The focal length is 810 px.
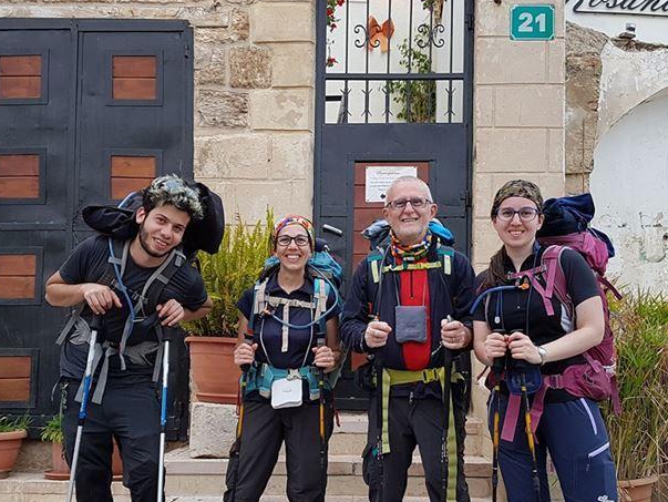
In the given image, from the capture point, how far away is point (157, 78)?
588cm

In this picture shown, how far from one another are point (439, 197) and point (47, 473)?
326cm

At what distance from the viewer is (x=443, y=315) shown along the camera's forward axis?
3676 mm

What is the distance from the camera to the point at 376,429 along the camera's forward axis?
12.0ft

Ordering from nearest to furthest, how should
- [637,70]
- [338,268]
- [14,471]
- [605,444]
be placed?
[605,444], [338,268], [14,471], [637,70]

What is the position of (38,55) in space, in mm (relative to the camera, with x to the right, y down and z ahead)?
(-2127, -1401, 5934)

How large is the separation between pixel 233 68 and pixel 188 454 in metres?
2.69

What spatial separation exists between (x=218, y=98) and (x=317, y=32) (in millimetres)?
864

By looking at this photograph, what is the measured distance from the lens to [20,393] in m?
5.71

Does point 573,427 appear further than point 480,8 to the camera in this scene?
No

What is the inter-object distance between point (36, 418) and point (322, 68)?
3.21 metres

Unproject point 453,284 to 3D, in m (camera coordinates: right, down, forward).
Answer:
(0.55, 0.15, 3.72)

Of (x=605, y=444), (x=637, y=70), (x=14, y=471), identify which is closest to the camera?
(x=605, y=444)

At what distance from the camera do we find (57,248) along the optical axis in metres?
5.80

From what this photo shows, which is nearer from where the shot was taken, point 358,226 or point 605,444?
point 605,444

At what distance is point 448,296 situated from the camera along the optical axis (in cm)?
370

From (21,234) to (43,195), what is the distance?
0.32m

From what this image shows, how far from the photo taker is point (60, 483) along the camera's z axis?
5210 millimetres

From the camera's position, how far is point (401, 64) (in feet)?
19.6

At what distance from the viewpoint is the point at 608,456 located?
3.34m

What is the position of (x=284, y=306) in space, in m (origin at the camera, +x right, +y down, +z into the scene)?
(-0.23, 0.26, 3.84)

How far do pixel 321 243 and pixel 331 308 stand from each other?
43 centimetres
